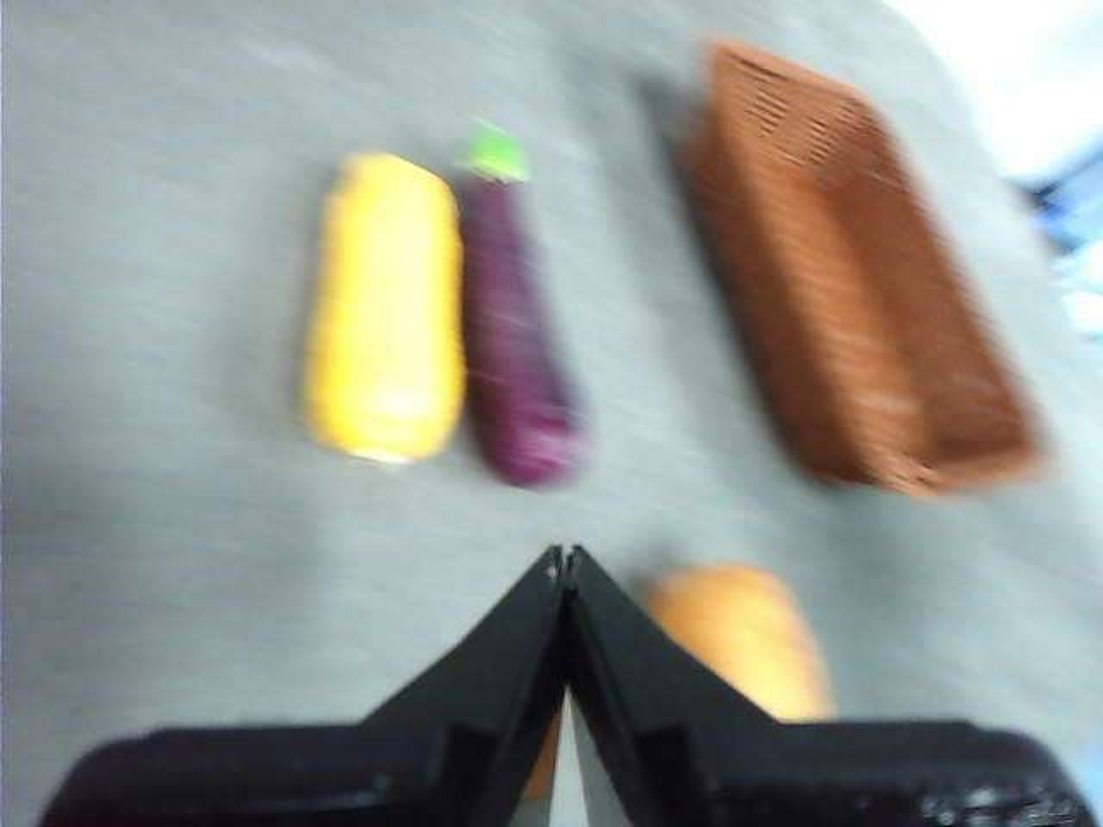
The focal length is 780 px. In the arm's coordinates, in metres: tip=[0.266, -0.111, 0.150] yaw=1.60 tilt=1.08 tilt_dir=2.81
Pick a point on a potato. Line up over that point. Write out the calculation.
Potato: at (741, 638)
Spot straight below the gripper: (307, 735)
Offset right in the picture ≈ 0.127 m
Offset up in the picture ≈ 0.038 m
Picture right, in the arm's axes = (cos(yaw), sin(yaw)) = (cos(1.60), sin(1.60)) = (-0.029, 1.000)
Picture up, in the arm's axes = (-sin(yaw), cos(yaw)) = (-1.000, -0.029)
Move = offset right · picture right + offset up · picture up = 0.127 · (-0.029, 1.000) + 0.038 · (-1.000, -0.029) = (-0.042, 0.126) m
Goal = tip + move = (0.266, -0.111) + (-0.042, 0.126) = (0.224, 0.015) m
Distance to move = √((-0.042)² + 0.126²) = 0.133 m
Lined up before moving (within 0.02 m)? 0.133 ≥ 0.02, so no
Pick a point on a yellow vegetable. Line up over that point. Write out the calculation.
Yellow vegetable: at (383, 309)
Spot straight below the gripper: (307, 735)
Offset right in the picture ≈ -0.013 m (measured parallel to the ground, though from here the point appears right of the landing spot)
Offset up in the picture ≈ 0.124 m
Picture right, in the arm's axes = (cos(yaw), sin(yaw)) = (cos(1.60), sin(1.60)) = (-0.029, 1.000)
Picture up, in the arm's axes = (-sin(yaw), cos(yaw)) = (-1.000, -0.029)
Move = offset right · picture right + offset up · picture up = -0.013 · (-0.029, 1.000) + 0.124 · (-1.000, -0.029) = (-0.124, -0.017) m
Goal = tip + move = (0.266, -0.111) + (-0.124, -0.017) = (0.142, -0.128) m
Distance to move = √((-0.124)² + (-0.017)²) = 0.125 m
Lined up before moving (within 0.02 m)? 0.125 ≥ 0.02, so no
